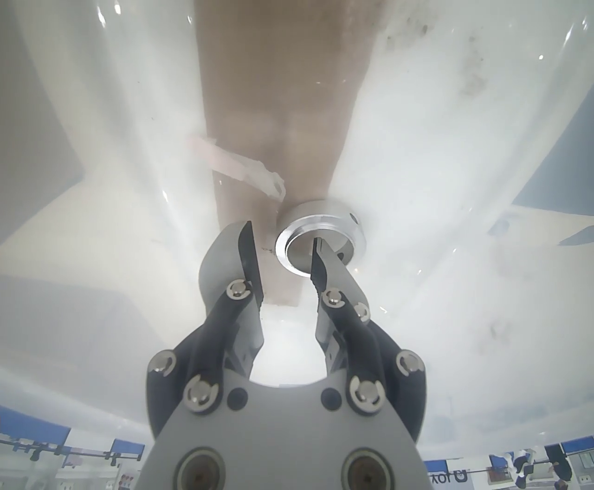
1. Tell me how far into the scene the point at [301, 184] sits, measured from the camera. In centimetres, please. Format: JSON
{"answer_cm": 11.7}
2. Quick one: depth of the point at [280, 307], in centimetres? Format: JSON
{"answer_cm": 20.0}
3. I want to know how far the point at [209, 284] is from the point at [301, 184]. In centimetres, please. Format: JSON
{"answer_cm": 6.8}
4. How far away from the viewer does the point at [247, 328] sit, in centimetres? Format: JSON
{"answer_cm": 8.6}
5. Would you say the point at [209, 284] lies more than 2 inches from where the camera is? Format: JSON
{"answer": true}
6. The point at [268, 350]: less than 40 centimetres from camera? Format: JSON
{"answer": true}
